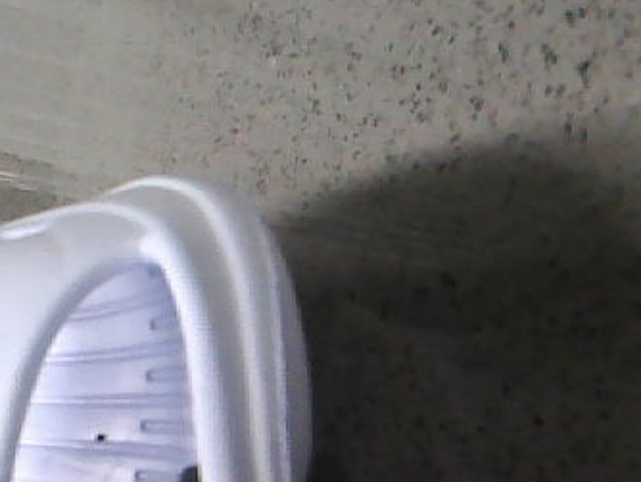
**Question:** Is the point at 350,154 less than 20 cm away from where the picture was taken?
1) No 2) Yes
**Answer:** 1) No

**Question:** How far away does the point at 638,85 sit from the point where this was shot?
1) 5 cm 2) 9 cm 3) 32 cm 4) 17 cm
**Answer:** 4) 17 cm

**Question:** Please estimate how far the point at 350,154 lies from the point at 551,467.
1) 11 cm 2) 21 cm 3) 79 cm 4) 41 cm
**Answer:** 1) 11 cm

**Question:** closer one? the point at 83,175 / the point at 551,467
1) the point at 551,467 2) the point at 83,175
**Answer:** 1) the point at 551,467

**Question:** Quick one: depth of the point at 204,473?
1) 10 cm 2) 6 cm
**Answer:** 1) 10 cm

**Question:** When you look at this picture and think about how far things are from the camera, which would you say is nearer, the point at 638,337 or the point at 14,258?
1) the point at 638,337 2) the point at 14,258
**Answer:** 2) the point at 14,258

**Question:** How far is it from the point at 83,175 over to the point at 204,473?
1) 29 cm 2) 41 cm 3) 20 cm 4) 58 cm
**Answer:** 2) 41 cm

